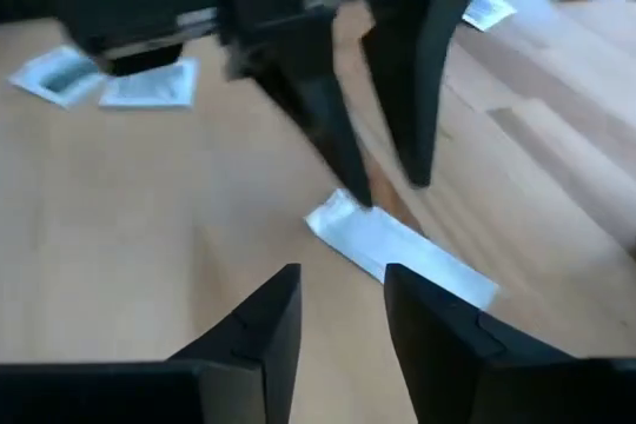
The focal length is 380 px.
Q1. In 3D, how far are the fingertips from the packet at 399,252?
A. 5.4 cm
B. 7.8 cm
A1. B. 7.8 cm

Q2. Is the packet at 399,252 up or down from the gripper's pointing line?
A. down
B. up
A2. A. down

